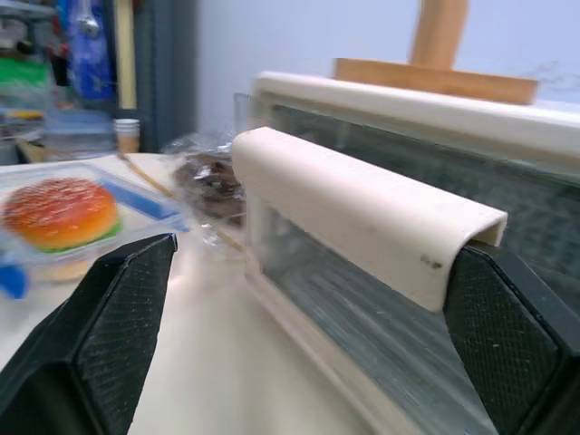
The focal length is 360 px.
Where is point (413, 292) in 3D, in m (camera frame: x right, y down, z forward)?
(0.034, 0.020, 0.094)

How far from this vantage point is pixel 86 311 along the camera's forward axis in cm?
6.2

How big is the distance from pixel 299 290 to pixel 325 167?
6.42 inches

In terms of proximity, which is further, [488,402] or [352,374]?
[352,374]

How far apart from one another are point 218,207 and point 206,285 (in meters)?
0.12

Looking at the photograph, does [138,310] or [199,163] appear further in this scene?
[199,163]

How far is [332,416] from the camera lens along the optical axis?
0.21m

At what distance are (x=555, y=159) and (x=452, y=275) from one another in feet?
0.24

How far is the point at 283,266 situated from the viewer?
0.29m

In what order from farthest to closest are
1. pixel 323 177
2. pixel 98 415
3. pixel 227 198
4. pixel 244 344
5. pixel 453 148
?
pixel 227 198, pixel 244 344, pixel 453 148, pixel 323 177, pixel 98 415

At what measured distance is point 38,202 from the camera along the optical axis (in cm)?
30.2

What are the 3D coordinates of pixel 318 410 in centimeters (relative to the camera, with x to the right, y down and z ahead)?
(2.1, 11.9, 21.9)

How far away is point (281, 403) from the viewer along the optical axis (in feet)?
0.74

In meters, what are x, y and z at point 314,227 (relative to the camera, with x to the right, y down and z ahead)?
(0.011, 0.004, 0.132)

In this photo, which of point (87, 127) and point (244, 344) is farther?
point (87, 127)

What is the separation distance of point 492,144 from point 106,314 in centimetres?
14.2

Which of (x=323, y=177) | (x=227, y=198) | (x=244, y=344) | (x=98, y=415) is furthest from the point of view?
(x=227, y=198)

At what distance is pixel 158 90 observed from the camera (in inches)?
35.52

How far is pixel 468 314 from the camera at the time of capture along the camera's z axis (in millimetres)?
78

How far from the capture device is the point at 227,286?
1.111ft

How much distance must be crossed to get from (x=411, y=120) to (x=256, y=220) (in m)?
0.14

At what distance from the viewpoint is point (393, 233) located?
0.10 metres

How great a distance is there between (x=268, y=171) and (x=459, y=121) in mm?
80
